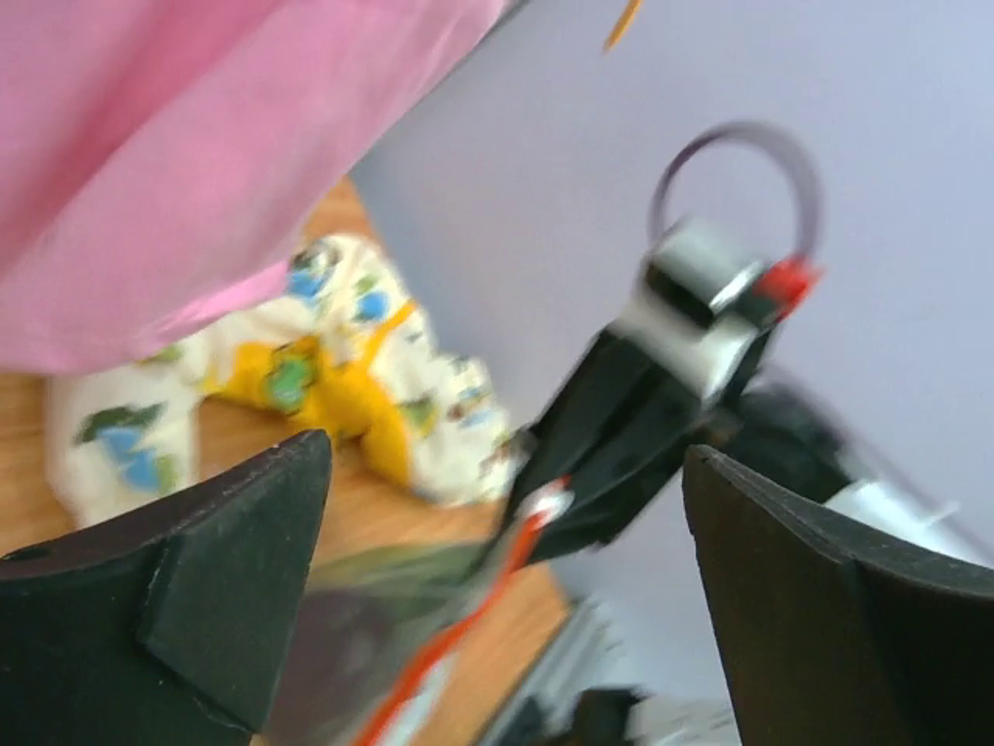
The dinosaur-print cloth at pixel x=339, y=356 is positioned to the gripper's left.
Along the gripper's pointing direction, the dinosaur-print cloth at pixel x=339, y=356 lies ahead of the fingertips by 27.5 centimetres.
